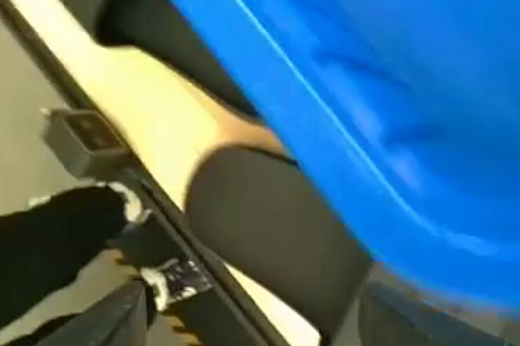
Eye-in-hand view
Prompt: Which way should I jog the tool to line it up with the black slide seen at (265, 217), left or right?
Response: right

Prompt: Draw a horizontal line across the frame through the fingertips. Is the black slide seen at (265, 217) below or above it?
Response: above

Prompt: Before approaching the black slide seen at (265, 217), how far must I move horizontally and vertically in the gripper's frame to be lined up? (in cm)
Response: 2.2 right, 6.5 down

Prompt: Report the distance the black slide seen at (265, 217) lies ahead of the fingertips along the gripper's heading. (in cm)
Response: 21.5

